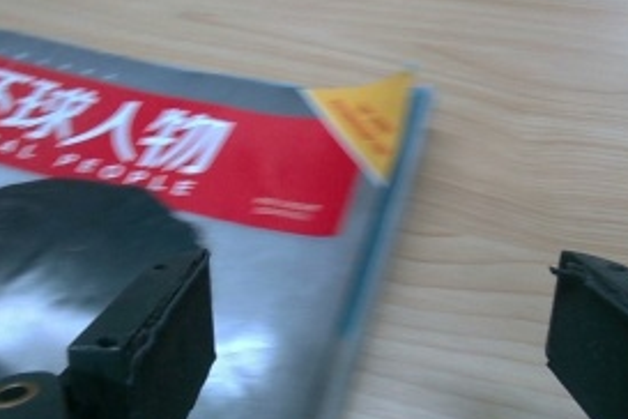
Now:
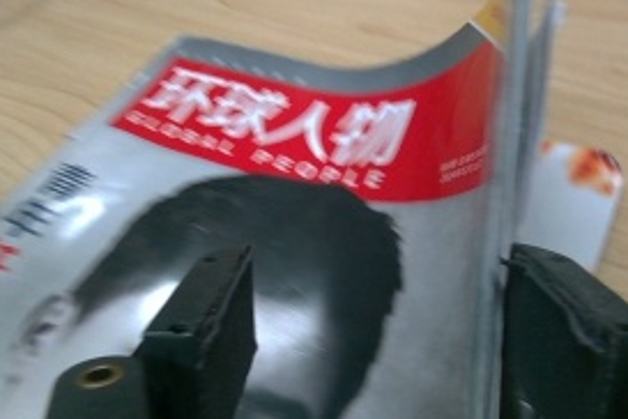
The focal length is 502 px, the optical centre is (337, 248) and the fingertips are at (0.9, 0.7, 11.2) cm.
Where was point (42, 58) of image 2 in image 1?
out of view
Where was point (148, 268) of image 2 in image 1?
out of view
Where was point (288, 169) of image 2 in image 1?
[91, 170]
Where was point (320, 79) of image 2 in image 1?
[132, 77]
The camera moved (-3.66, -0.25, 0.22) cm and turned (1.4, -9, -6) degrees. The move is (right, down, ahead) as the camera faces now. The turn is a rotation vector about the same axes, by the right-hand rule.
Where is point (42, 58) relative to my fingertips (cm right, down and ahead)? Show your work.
Match in image 1: out of view, so can't triangulate
Depth ≈ 26.5 cm
Right of the camera = (x - centre x) * depth / focal length = (42 - 337) * 26.5 / 502 = -15.6 cm
Down from the camera = (y - centre y) * depth / focal length = (58 - 248) * 26.5 / 502 = -10.0 cm
Offset = (right, down, depth) - fingertips = (-15.6, -10.0, 26.5) - (0.9, 0.7, 11.2) = (-16.5, -10.7, 15.3) cm
If I closed now, would that point be between the fingertips? no
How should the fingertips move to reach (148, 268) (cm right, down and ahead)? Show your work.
Match in image 1: out of view, so can't triangulate
Depth ≈ 16.4 cm
Right of the camera = (x - centre x) * depth / focal length = (148 - 337) * 16.4 / 502 = -6.2 cm
Down from the camera = (y - centre y) * depth / focal length = (268 - 248) * 16.4 / 502 = 0.7 cm
Offset = (right, down, depth) - fingertips = (-6.2, 0.7, 16.4) - (0.9, 0.7, 11.2) = (-7.1, 0.0, 5.2) cm
If I closed now, would that point be between the fingertips? no
